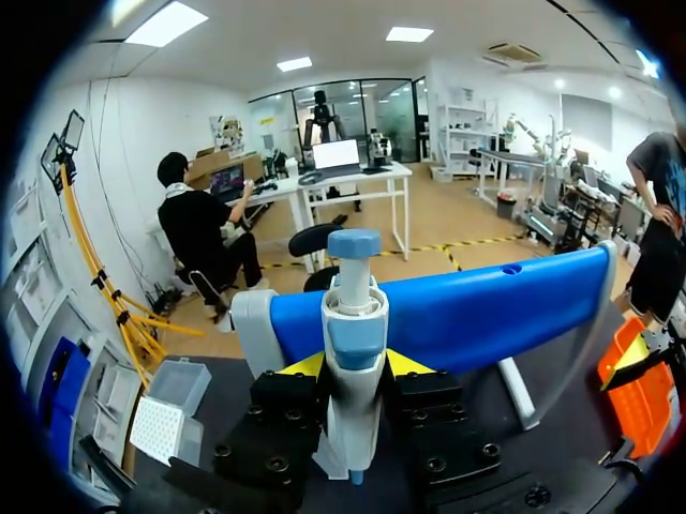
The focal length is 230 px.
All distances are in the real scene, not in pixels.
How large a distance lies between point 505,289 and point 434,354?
0.055 metres

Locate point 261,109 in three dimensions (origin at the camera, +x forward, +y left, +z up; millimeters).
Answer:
(4144, 2222, 3798)

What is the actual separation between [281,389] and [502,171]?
3.163 meters

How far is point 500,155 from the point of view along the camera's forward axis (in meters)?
2.182

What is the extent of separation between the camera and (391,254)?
2.013 m

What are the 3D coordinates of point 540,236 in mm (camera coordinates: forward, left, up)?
(1889, -2081, 357)

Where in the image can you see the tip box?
[162, 427]

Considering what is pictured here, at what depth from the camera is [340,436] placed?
3.69 inches

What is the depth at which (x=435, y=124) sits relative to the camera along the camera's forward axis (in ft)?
11.835

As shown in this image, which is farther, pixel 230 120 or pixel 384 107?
pixel 384 107

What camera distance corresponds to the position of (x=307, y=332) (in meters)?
0.110

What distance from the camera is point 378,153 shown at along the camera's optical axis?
1540 mm

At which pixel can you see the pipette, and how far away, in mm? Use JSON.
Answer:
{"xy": [352, 312], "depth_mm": 80}

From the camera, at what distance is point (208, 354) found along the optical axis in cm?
127.0

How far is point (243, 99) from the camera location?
12.087 feet

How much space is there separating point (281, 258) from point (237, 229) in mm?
929

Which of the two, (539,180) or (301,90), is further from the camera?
(301,90)

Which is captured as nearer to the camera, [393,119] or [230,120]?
[230,120]

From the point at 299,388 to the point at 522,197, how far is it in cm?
380.6
